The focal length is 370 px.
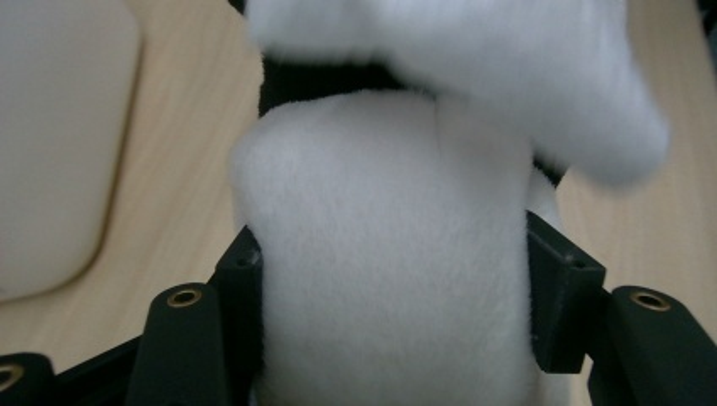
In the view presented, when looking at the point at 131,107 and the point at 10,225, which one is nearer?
the point at 10,225

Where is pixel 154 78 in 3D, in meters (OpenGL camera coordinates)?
(-0.166, 0.101, -0.296)

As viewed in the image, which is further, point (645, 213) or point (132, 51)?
point (132, 51)

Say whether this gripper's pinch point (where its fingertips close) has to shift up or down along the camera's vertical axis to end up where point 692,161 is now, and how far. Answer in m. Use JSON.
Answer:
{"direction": "up", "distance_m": 0.030}

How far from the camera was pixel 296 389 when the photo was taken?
65mm

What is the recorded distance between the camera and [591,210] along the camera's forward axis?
0.20 m

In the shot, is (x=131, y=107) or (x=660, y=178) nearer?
(x=660, y=178)

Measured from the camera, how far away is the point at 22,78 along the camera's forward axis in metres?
0.19

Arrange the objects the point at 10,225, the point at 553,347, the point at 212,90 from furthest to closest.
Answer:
the point at 212,90 > the point at 10,225 > the point at 553,347

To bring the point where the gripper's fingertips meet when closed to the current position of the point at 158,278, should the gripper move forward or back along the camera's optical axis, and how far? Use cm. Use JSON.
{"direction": "forward", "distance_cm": 10.2}

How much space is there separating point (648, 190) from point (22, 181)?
1.059 feet

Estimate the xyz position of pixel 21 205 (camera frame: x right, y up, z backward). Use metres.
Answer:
(-0.166, -0.001, -0.179)

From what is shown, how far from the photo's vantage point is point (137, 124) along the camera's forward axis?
0.28 m

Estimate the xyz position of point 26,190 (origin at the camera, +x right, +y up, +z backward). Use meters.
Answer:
(-0.166, 0.007, -0.182)

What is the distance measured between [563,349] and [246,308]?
0.06 m

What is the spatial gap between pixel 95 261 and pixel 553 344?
0.26m

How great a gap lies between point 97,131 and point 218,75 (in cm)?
9.5

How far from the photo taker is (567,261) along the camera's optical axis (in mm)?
68

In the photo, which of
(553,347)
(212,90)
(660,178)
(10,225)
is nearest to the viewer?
(553,347)

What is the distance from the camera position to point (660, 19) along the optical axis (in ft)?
0.81

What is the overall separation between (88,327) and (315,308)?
21.0 centimetres

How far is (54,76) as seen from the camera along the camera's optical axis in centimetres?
20.8

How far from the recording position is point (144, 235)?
0.754ft

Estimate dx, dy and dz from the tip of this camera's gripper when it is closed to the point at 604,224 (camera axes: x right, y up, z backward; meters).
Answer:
(0.119, -0.003, -0.078)

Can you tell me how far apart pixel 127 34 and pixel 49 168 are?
0.15 meters

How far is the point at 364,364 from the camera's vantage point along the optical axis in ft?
0.21

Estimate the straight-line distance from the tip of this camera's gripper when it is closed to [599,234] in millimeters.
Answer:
138
